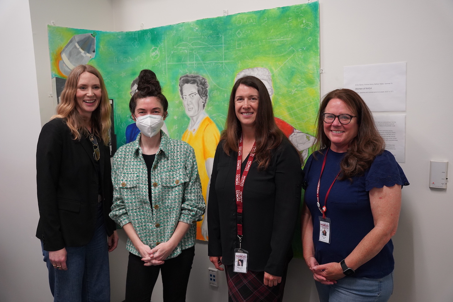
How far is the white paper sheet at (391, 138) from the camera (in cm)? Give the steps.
Edges: (399, 114), (398, 162)
True size ≈ 30.3 cm
Size in the image = √((399 - 398)² + (162 - 114)²) = 48 px
Focal length ≈ 290 px
Distance = focal length · true size / size in the image = 290 · 30.3 / 48 = 183.1 cm
